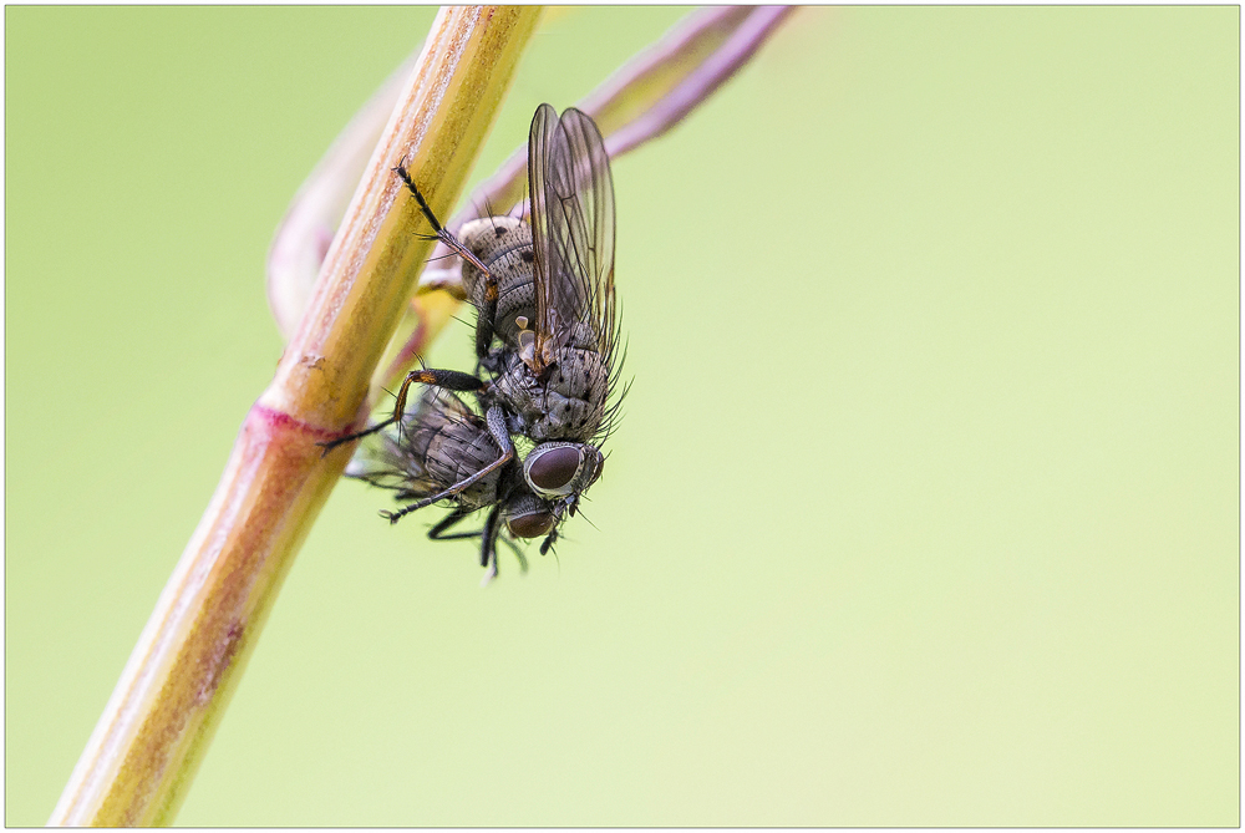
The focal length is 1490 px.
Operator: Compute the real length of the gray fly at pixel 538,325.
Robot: About 0.4 inches.
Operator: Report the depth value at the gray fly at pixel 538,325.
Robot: Roughly 1.4 inches.
